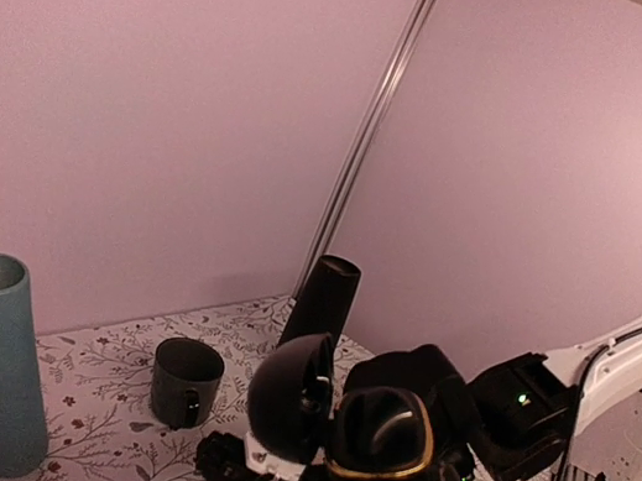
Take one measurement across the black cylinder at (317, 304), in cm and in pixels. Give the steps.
Actual size: about 8.1 cm
Opposite edges: (299, 297), (347, 316)
Size in the image = sqrt((347 - 299)^2 + (316 - 297)^2) = 52 px
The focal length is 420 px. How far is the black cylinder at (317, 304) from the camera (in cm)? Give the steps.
Depth = focal length * actual size / size in the image = 420 * 8.1 / 52 = 65.4 cm
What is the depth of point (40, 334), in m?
0.477
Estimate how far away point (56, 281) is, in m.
0.474
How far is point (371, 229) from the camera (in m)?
0.944
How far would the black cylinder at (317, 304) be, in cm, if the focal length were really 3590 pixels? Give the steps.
Depth = focal length * actual size / size in the image = 3590 * 8.1 / 52 = 559.2 cm
